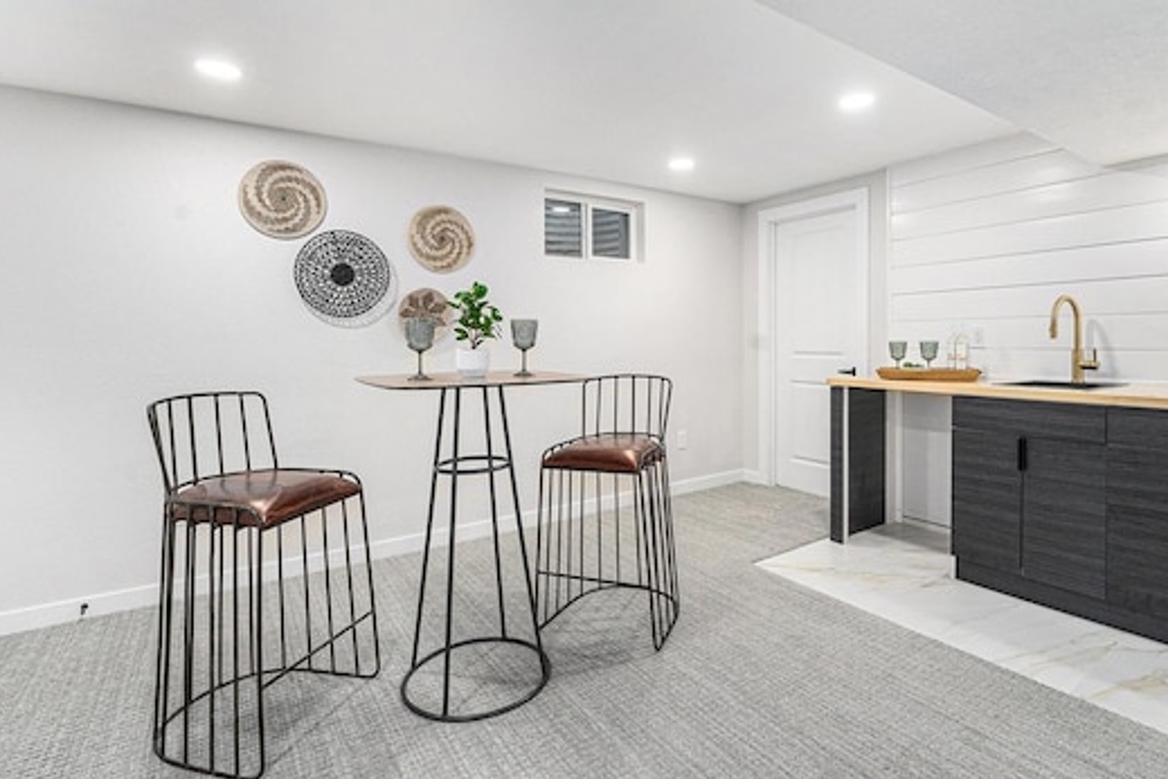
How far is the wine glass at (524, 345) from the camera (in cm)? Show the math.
Edges: (524, 318), (524, 376)
True size ~ 20.6 cm
Apparent size = 376 - 318 = 58 px
Focal length ~ 630 px
Distance = focal length * true size / apparent size = 630 * 20.6 / 58 = 223.8 cm
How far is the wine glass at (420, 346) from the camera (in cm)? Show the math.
Edges: (420, 316), (420, 380)
True size ~ 22.0 cm
Apparent size = 380 - 316 = 64 px
Distance = focal length * true size / apparent size = 630 * 22.0 / 64 = 216.6 cm
